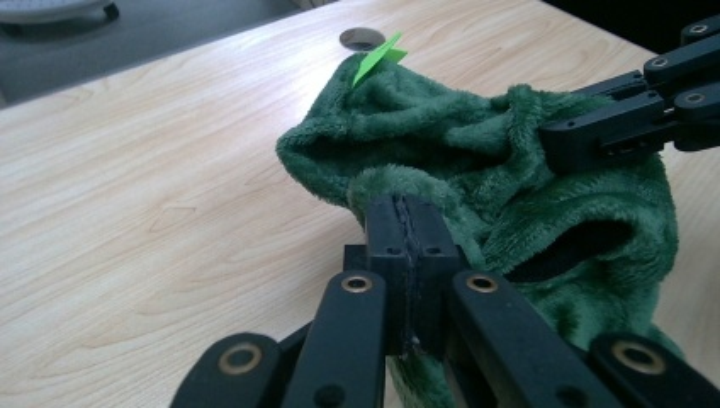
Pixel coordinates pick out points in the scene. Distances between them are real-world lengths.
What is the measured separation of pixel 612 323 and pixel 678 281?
5.63 inches

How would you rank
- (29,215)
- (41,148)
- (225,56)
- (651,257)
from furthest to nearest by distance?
(225,56)
(41,148)
(29,215)
(651,257)

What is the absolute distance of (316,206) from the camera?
0.850 ft

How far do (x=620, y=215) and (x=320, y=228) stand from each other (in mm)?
168

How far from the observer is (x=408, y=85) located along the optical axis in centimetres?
16.5

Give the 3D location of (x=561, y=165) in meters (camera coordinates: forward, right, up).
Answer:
(0.145, 0.080, 0.015)

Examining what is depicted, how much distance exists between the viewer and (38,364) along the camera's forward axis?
191mm

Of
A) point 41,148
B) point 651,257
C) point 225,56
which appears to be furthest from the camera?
point 225,56

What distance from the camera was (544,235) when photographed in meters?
0.138

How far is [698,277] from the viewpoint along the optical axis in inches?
9.29

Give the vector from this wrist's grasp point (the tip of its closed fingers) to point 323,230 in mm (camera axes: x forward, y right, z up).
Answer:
(134, -34, -10)

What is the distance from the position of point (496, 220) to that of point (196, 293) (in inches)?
6.80

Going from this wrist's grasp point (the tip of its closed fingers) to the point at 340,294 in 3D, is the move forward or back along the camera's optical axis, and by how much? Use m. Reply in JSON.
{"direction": "back", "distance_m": 0.048}

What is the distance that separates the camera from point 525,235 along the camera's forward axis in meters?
0.139

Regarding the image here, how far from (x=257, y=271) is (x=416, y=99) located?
141mm

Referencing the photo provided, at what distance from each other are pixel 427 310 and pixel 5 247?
11.06 inches

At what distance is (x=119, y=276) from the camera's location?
221 mm

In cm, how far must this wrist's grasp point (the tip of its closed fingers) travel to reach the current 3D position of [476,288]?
4.9

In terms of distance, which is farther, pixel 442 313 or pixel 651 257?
pixel 651 257

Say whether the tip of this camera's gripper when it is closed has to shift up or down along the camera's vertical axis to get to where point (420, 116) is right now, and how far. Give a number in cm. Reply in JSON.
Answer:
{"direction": "up", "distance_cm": 4.2}

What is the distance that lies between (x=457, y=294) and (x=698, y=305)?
0.252 m

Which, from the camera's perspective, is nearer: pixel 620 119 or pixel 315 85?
pixel 620 119

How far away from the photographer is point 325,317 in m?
0.060

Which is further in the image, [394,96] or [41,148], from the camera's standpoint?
[41,148]

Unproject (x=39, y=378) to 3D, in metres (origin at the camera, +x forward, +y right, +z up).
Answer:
(0.187, -0.163, -0.088)

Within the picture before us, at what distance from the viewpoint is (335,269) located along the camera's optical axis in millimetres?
229

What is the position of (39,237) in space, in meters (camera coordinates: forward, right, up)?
(0.235, -0.206, -0.021)
